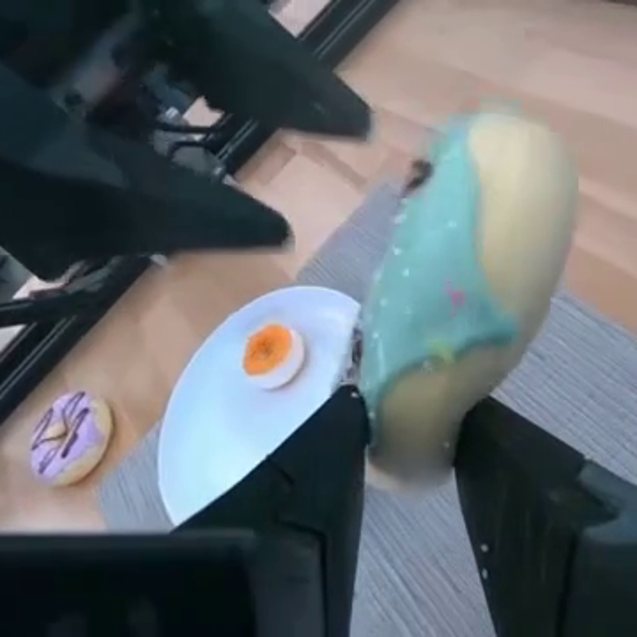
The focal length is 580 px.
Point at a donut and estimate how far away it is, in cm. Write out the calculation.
Pixel: (73, 427)
Endpoints: (48, 484), (91, 397)
Size in the image = sqrt((91 - 48)^2 + (484 - 397)^2) = 97 px
Physical size ≈ 7.9 cm
Distance from the camera = focal length * physical size / size in the image = 580 * 7.9 / 97 = 47.2 cm
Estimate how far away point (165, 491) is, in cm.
41.6
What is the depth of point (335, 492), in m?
0.067
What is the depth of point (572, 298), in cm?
35.7
